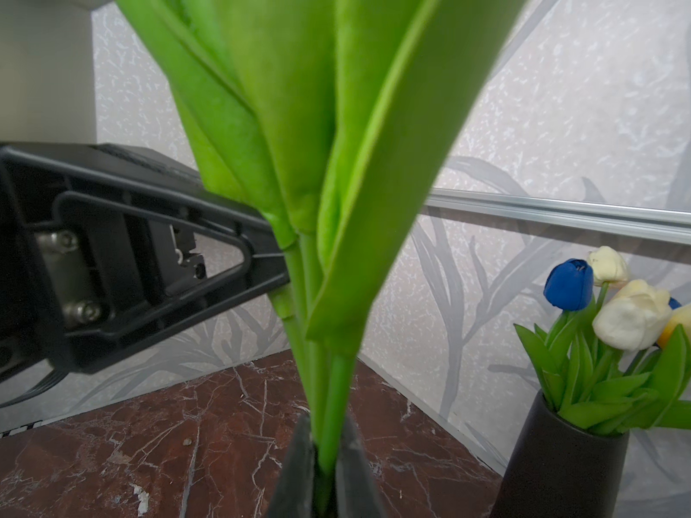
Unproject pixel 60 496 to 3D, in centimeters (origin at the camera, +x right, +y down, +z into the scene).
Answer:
(-38.3, 29.9, 35.5)

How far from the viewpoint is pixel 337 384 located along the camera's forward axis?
6.6 cm

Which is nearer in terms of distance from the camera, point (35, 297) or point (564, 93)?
point (35, 297)

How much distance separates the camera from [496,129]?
48.0cm

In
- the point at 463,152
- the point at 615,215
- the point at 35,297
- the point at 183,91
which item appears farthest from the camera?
the point at 463,152

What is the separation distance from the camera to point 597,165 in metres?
0.394

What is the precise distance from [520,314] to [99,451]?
68.8 cm

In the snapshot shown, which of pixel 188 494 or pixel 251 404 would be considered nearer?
pixel 188 494

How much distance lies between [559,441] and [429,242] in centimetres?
35.8

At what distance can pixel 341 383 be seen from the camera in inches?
2.62

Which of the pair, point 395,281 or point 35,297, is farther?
point 395,281

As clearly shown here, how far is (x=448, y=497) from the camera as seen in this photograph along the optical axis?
0.430m

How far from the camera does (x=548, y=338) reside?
30.7 cm

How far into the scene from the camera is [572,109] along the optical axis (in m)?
0.407

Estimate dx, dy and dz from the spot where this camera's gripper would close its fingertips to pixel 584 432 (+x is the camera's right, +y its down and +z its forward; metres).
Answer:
(0.224, 0.096, 0.189)

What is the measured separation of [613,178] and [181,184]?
48.4 cm

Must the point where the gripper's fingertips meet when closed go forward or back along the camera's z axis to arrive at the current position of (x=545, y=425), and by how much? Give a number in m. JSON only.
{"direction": "forward", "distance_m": 0.212}

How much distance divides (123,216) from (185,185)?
1.30 inches

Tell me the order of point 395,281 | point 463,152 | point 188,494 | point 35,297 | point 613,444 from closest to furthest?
point 35,297
point 613,444
point 188,494
point 463,152
point 395,281

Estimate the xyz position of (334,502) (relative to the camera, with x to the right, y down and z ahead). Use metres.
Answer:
(-0.003, 0.056, 0.071)

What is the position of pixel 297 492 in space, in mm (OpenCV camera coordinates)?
(-10, 47, 62)

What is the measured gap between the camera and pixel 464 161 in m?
0.523

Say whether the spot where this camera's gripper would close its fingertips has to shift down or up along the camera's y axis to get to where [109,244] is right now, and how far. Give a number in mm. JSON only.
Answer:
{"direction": "up", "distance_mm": 55}

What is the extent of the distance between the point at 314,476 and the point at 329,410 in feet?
0.049

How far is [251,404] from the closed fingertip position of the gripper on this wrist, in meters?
0.530

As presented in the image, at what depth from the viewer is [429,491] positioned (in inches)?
17.20

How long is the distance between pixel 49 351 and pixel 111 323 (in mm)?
23
